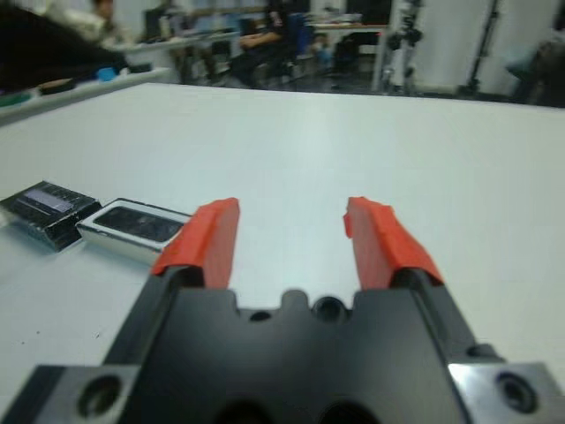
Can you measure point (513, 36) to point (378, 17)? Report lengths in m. roughly 1.11 m
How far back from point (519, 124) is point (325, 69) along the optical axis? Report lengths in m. 2.45 m behind.
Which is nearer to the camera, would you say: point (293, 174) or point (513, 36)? Point (293, 174).
